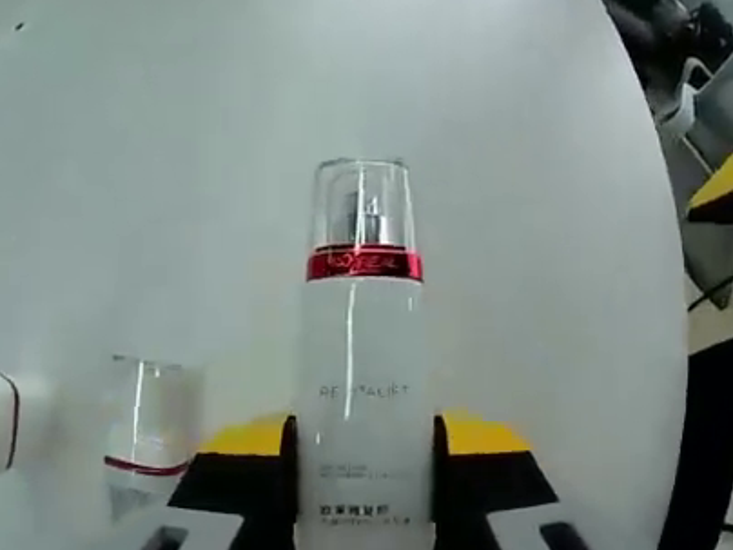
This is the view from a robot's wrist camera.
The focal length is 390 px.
| depth to the surface at column 122, row 287 (millimeters) | 148 |
| viewer distance to the surface at column 420, row 51 (millimeters) | 225 |
| real distance the surface at column 142, row 403 to the surface at column 530, row 164 (millimeters) | 235 |
